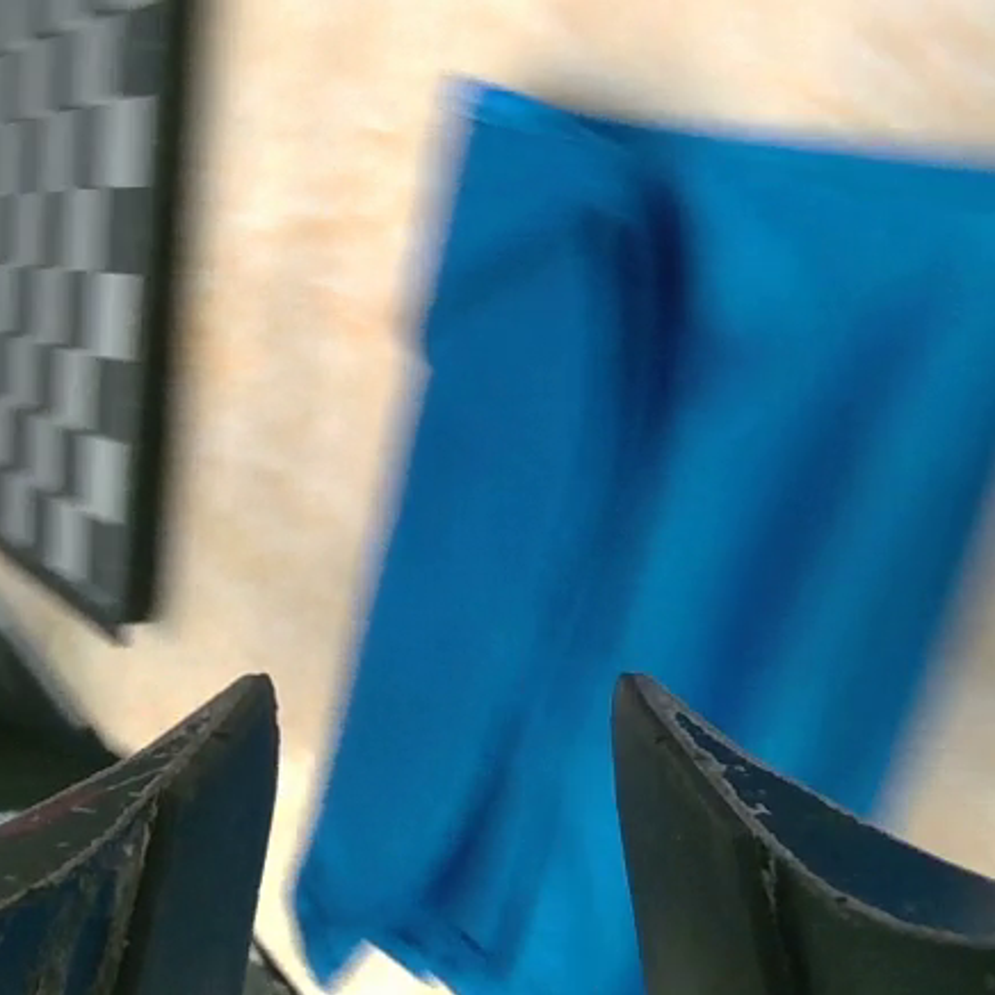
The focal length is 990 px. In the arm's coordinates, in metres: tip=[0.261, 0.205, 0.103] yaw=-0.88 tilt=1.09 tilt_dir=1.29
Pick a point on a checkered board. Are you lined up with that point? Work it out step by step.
Checkered board: pixel (55, 90)
Spot straight below the gripper: (779, 635)
Error right in the picture: about -0.353 m
Error up in the picture: about 0.217 m
Picture right, in the arm's axes = (cos(yaw), sin(yaw)) = (cos(-0.88), sin(-0.88)) = (0.637, -0.771)
Picture up, in the arm's axes = (-sin(yaw), cos(yaw)) = (0.771, 0.637)
Move = error right * picture right + error up * picture up = -0.353 * (0.637, -0.771) + 0.217 * (0.771, 0.637) = (-0.058, 0.410) m
Target = tip + move = (0.261, 0.205) + (-0.058, 0.410) = (0.203, 0.615) m
Length of the move = sqrt((-0.058)^2 + 0.410^2) = 0.414 m
Lined up (within 0.02 m)? 0.414 >= 0.02, so no
